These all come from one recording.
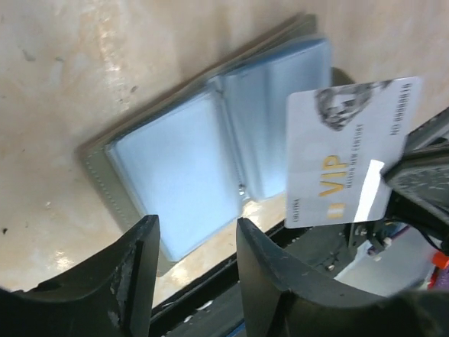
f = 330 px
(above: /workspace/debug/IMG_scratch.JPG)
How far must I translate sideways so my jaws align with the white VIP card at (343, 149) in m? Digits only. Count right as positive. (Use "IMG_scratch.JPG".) 0.069
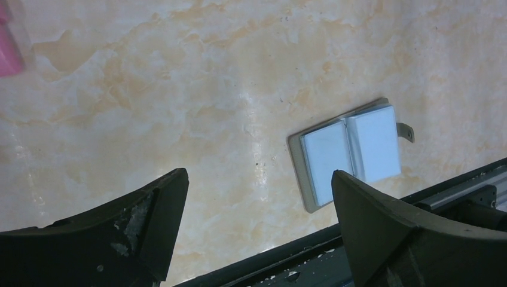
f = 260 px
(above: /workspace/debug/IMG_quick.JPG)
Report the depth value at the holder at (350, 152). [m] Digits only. 0.329
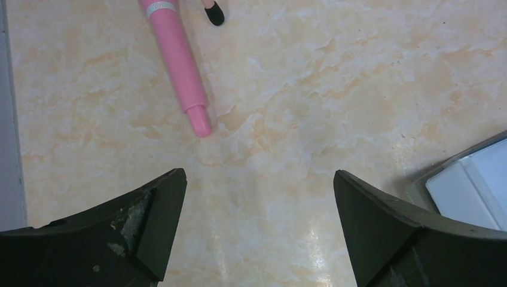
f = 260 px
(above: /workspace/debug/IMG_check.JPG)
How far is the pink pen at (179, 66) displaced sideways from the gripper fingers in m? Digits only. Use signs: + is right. -0.096
